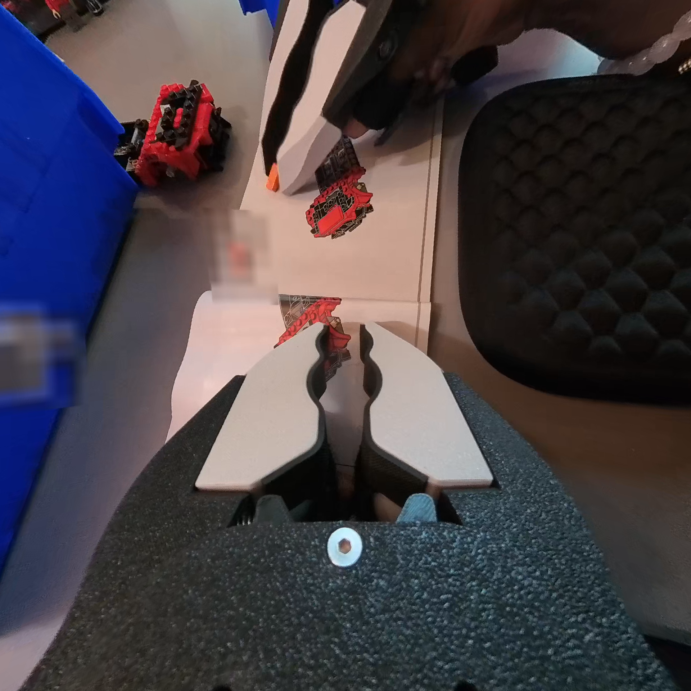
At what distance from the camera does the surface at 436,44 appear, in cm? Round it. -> roughly 15 cm
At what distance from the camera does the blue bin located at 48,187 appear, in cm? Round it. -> roughly 15 cm
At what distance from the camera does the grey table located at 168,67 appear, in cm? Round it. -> roughly 26 cm
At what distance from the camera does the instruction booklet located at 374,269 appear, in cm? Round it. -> roughly 16 cm
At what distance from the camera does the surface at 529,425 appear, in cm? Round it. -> roughly 13 cm
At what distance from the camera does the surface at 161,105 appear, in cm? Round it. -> roughly 21 cm
